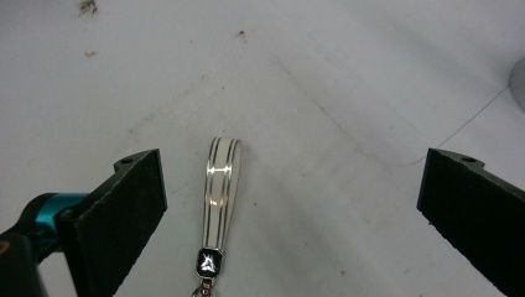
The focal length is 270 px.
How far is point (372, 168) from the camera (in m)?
0.18
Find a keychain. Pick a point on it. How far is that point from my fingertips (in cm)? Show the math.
Where the fingertips would meet: at (283, 163), depth ~ 11.2 cm
Keychain: at (223, 167), depth ~ 17.2 cm
Forward = object depth - fingertip depth = 17.2 - 11.2 = 6.0 cm
Right of the fingertips ~ -3.3 cm
Down from the fingertips ~ 0.6 cm
Total distance = sqrt(forward**2 + right**2 + down**2) = sqrt(6.0**2 + (-3.3)**2 + 0.6**2) = 6.9 cm
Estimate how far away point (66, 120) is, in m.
0.22
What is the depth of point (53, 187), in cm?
20.6
